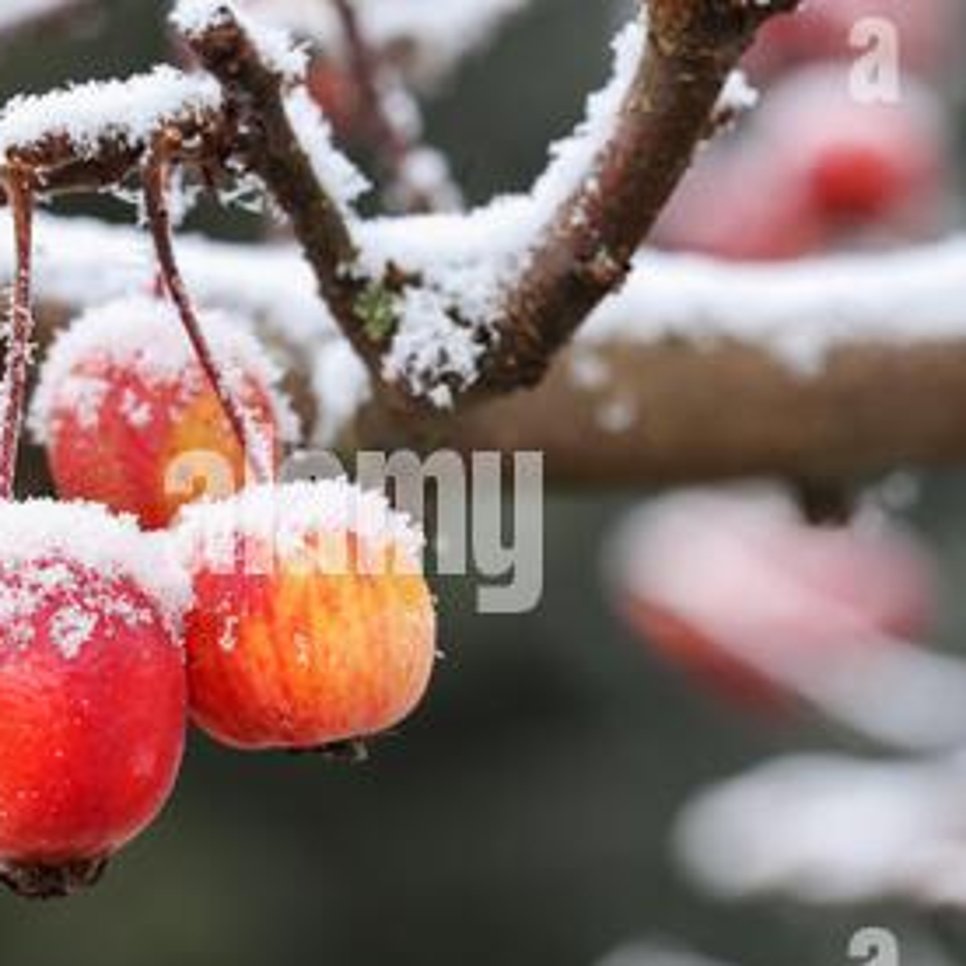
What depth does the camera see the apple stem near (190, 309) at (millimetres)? Approximately 309 mm.
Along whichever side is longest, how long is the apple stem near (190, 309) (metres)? Approximately 0.031 m.
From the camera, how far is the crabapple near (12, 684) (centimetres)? Approximately 29.5 cm.
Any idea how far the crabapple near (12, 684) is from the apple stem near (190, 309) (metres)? Approximately 0.036 m.
